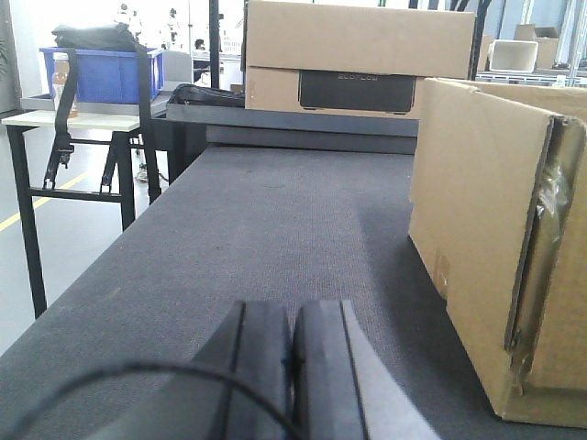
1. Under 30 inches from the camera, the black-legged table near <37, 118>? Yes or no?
no
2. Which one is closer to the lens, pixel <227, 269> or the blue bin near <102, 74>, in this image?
Pretty sure it's pixel <227, 269>.
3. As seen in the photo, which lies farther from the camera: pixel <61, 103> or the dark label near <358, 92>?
I think pixel <61, 103>.
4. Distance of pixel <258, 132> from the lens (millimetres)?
Looks like 1049 millimetres.
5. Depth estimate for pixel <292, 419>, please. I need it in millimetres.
About 73 millimetres from the camera.
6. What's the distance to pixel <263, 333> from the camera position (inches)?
3.6 inches.
